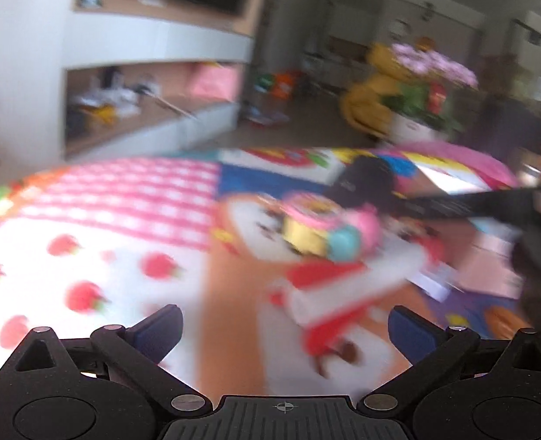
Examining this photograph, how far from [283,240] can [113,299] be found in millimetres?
167

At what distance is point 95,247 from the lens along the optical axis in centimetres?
23.4

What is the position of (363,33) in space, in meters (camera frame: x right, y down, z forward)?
(1.588, -3.249, 4.860)

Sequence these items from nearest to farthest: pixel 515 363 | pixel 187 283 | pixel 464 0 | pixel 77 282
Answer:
pixel 515 363 → pixel 77 282 → pixel 187 283 → pixel 464 0

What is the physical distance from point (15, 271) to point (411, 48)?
1.541 m

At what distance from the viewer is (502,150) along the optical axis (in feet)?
6.273

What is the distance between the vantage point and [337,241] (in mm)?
273

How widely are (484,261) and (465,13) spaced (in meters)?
5.758

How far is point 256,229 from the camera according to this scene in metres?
0.319

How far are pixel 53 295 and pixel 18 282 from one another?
0.033m

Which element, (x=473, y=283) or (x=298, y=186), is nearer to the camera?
(x=473, y=283)

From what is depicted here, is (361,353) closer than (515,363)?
No

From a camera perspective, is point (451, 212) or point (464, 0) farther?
point (464, 0)

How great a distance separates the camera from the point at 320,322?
22.4 cm

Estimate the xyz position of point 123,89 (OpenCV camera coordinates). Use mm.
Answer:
(-788, -699, 1525)

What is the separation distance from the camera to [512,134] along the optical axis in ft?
6.018

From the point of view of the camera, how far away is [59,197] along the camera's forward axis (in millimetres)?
285

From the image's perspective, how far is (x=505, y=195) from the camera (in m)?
0.148

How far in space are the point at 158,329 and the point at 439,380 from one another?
0.094 metres

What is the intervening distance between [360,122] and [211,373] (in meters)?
1.996

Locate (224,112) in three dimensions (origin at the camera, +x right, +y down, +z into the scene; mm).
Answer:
(-329, -754, 2209)

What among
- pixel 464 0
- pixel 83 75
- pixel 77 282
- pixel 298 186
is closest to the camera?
pixel 77 282

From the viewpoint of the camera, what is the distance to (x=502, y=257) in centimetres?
27.5
